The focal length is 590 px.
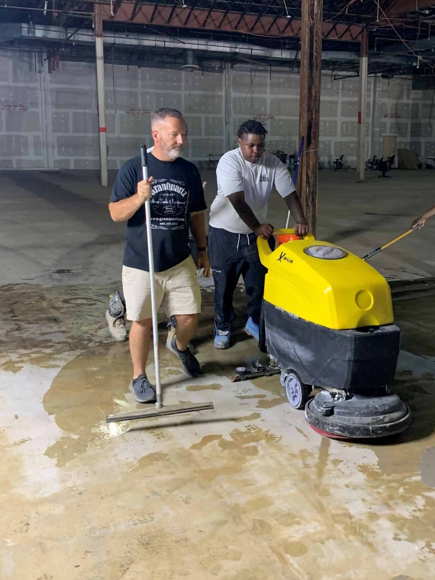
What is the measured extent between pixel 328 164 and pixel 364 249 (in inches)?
654

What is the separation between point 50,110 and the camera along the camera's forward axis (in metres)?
19.6

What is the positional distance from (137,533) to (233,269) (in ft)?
6.49

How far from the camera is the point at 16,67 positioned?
62.2 ft

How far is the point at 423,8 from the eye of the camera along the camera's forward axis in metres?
14.4

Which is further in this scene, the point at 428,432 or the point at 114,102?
the point at 114,102

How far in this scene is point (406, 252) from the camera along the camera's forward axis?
687cm

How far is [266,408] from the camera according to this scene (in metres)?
2.97

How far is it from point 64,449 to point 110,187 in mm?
12409

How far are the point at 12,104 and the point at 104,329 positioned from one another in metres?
17.2

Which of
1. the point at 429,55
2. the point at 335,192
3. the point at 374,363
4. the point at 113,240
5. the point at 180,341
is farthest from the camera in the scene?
the point at 429,55

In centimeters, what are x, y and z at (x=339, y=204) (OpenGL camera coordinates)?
(242, 171, -1160)

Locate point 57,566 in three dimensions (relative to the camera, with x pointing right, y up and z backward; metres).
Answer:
(-0.48, -0.84, -1.89)

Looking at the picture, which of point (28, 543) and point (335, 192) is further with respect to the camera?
point (335, 192)

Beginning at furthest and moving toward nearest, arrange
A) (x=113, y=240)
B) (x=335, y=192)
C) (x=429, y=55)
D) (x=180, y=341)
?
(x=429, y=55) → (x=335, y=192) → (x=113, y=240) → (x=180, y=341)

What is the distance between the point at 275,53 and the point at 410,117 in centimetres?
830

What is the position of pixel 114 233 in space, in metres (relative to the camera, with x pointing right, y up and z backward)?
(-1.38, 0.77, -8.05)

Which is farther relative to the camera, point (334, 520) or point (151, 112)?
point (151, 112)

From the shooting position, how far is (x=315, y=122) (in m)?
5.64

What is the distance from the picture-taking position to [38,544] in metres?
1.99

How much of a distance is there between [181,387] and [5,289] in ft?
8.89

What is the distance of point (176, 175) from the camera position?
9.90 ft

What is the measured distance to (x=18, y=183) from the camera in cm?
1521
